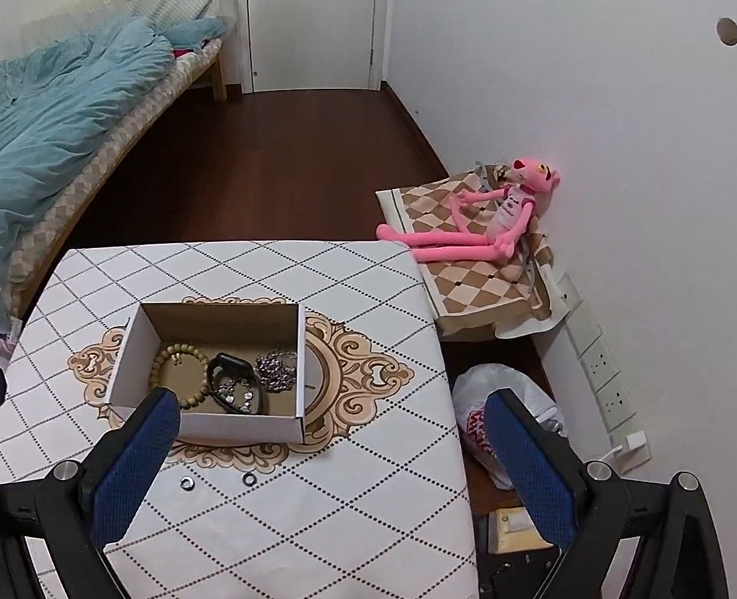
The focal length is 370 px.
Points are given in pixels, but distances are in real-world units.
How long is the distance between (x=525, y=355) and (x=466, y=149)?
74.3 centimetres

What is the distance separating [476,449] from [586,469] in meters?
0.679

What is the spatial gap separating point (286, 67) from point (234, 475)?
2442 millimetres

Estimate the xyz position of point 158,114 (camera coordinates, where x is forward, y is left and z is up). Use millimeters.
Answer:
(1009, 710, 637)

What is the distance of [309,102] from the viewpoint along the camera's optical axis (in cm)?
202.3

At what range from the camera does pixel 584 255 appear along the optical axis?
2.234 feet

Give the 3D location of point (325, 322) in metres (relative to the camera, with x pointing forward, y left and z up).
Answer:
(0.434, 0.051, -0.027)

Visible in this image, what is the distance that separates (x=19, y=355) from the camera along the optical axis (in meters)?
0.331

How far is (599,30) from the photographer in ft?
1.541

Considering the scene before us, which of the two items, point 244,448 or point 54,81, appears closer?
point 244,448

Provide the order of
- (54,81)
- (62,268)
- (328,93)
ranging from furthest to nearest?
1. (328,93)
2. (54,81)
3. (62,268)

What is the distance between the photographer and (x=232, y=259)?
48.5 cm

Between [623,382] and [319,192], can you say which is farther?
[319,192]

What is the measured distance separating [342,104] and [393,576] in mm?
2272

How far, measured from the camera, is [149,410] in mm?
84

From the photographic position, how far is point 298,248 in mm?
512

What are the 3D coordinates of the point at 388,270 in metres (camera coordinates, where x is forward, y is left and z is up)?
(0.500, -0.028, 0.038)

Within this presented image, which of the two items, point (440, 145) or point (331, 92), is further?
point (331, 92)

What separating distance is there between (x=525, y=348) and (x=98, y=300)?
94.1 cm

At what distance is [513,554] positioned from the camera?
1.930 feet

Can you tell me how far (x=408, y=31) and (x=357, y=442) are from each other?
2.027m

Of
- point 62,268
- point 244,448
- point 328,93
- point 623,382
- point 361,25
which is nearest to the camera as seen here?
point 244,448

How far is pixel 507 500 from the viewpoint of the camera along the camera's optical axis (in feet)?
2.286
